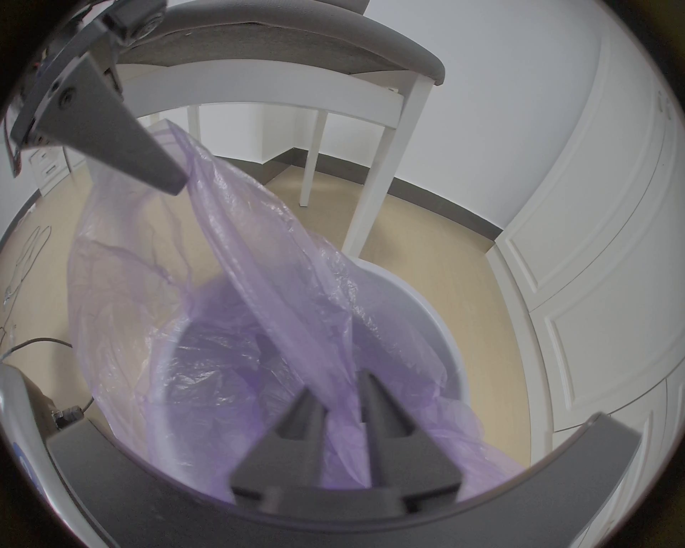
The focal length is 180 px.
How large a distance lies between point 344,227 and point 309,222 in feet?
0.383

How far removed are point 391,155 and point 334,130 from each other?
0.716 meters

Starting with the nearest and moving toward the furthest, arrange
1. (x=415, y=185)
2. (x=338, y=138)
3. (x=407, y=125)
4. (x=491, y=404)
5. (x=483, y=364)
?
(x=407, y=125), (x=491, y=404), (x=483, y=364), (x=338, y=138), (x=415, y=185)

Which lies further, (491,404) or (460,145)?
(460,145)

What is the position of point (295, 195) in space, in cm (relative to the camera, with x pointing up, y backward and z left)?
(30.5, -66.5, 18.1)

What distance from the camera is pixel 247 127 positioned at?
0.488 m

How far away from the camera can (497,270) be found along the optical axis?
67.9cm

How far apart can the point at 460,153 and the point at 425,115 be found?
23.5 centimetres

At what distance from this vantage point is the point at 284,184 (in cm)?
70.1

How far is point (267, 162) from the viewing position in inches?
24.10

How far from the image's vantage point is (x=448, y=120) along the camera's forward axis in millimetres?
564

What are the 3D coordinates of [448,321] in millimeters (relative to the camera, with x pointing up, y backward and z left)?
(-134, -469, -301)

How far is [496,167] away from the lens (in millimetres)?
636

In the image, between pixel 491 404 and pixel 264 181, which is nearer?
pixel 491 404

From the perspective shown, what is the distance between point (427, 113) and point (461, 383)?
0.915 meters

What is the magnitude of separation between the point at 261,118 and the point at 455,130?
2.530 ft

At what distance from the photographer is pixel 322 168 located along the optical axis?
0.838m

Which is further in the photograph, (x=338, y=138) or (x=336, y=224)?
(x=338, y=138)

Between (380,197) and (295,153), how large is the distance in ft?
2.578

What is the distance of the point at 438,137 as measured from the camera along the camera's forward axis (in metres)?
0.631

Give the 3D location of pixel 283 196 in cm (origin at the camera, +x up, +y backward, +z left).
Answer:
(29.2, -64.4, 22.2)

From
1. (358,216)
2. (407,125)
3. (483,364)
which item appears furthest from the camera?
(483,364)

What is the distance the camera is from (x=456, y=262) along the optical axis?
0.663 meters
